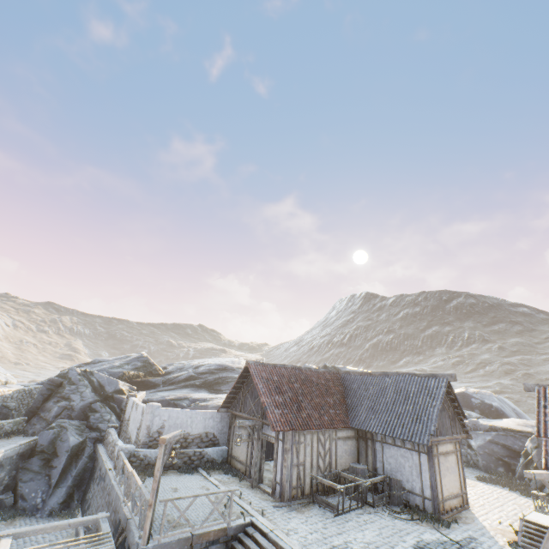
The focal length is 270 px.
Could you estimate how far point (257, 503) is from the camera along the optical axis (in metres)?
12.1

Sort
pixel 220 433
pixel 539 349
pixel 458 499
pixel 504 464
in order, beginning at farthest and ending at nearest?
pixel 539 349, pixel 504 464, pixel 220 433, pixel 458 499

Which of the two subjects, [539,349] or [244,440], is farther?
[539,349]

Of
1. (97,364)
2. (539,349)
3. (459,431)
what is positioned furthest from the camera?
(539,349)

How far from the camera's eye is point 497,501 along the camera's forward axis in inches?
574

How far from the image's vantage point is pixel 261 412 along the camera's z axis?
14.8 meters

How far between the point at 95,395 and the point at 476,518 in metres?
25.7

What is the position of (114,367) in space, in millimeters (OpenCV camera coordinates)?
(-16301, 9483, 27969)

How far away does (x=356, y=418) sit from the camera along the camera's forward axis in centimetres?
1576

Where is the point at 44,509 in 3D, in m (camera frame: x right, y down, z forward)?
(-13.46, 13.72, 16.05)

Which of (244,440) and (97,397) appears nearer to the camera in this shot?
(244,440)

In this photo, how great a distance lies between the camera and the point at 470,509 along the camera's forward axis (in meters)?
13.3

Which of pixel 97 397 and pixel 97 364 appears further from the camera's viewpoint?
pixel 97 364

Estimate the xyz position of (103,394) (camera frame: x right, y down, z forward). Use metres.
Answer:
(-14.06, 9.83, 22.55)

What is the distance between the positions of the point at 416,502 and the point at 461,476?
305 centimetres

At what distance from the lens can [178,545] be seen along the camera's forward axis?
906 centimetres

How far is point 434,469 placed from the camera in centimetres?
1255

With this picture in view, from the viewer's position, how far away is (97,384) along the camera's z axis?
23047 mm

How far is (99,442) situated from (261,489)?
13056 mm

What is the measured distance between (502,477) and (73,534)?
25.3m

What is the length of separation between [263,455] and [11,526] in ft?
46.4

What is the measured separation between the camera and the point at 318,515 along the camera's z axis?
11523mm

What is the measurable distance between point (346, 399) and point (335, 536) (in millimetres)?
8046
